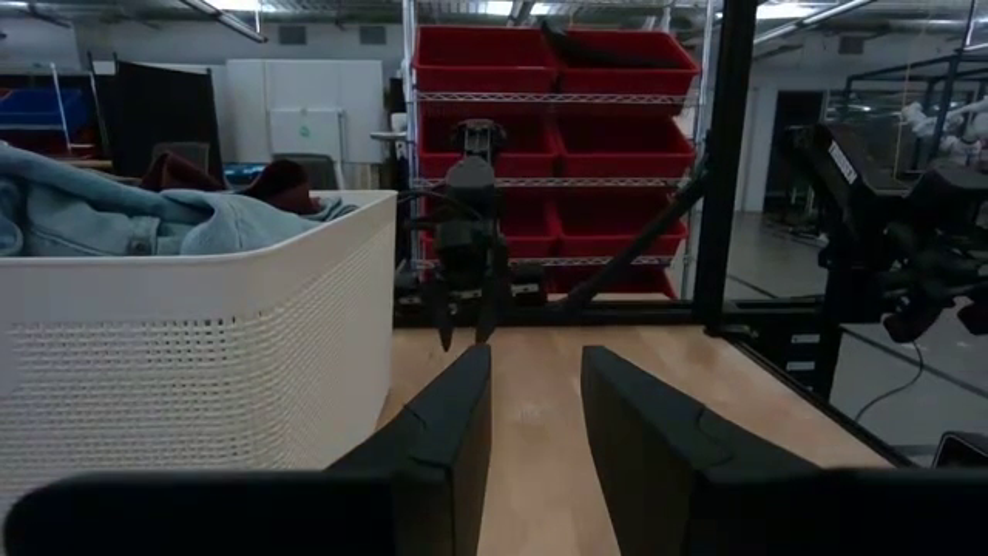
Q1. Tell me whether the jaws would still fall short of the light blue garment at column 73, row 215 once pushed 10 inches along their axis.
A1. no

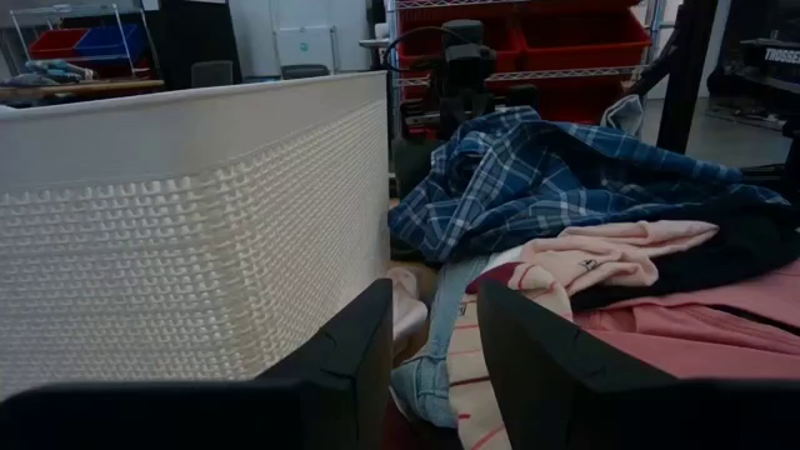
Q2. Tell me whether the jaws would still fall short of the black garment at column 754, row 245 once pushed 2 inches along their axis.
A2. yes

